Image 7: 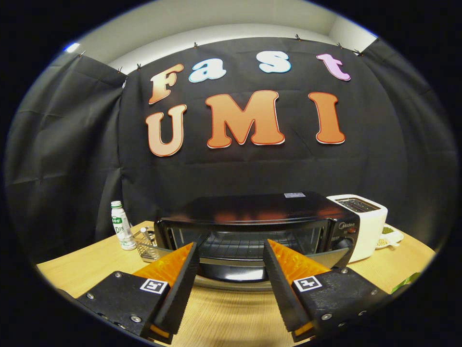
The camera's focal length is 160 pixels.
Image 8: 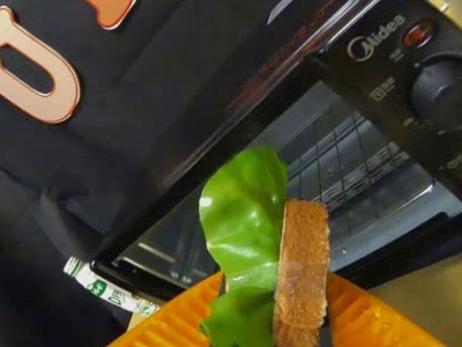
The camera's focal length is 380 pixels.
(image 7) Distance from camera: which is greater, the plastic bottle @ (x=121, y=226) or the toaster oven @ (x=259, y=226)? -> the plastic bottle
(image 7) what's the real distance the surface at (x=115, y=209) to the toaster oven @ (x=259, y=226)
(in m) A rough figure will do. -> around 0.42 metres
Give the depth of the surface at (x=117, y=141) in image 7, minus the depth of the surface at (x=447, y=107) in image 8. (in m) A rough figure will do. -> 0.65 metres
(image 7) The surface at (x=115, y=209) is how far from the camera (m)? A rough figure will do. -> around 0.37 metres
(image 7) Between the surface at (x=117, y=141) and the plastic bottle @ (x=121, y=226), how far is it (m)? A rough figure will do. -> around 0.72 metres
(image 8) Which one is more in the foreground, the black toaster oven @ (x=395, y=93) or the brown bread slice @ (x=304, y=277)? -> the brown bread slice
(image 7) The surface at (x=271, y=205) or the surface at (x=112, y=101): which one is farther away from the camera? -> the surface at (x=112, y=101)
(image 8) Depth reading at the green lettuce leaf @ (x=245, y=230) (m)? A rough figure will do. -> around 0.14 metres
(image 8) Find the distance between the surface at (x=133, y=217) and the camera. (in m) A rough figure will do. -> around 0.26 metres
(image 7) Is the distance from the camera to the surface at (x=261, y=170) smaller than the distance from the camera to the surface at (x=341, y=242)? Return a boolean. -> false
